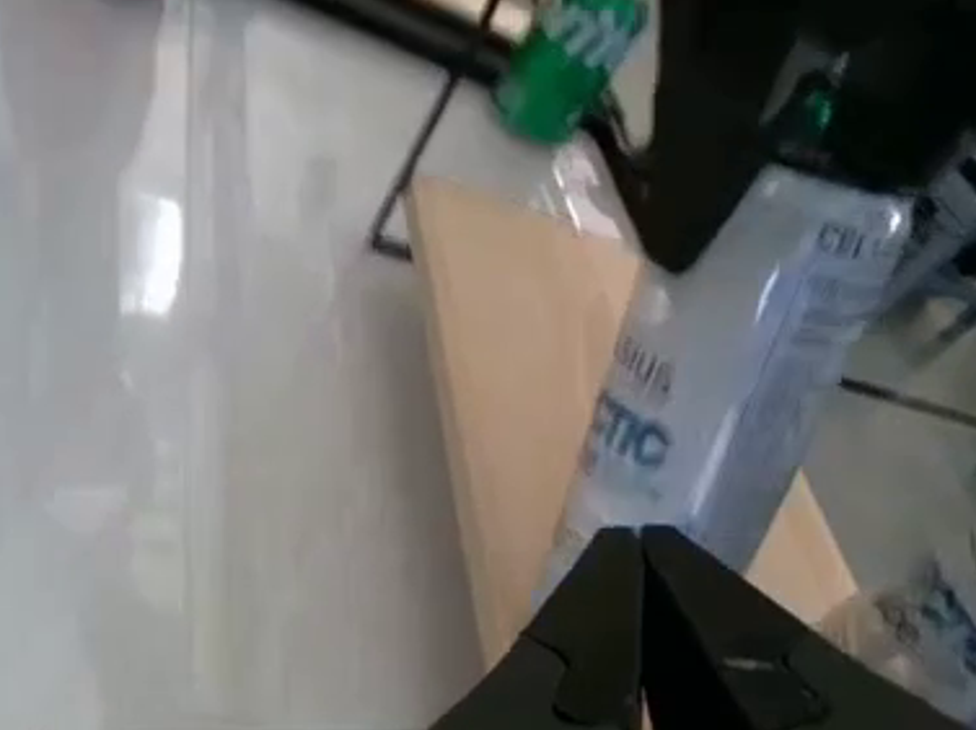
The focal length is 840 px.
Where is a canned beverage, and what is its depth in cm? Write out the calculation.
Pixel: (588, 24)
Edge pixels: (534, 29), (611, 72)
Apparent size = sqrt((611 - 534)^2 + (72 - 29)^2) = 88 px
Real size ≈ 5.8 cm
Distance from the camera = focal length * real size / apparent size = 840 * 5.8 / 88 = 55.4 cm
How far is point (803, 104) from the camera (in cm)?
16.7
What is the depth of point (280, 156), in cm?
43.5
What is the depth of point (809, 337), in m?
0.193
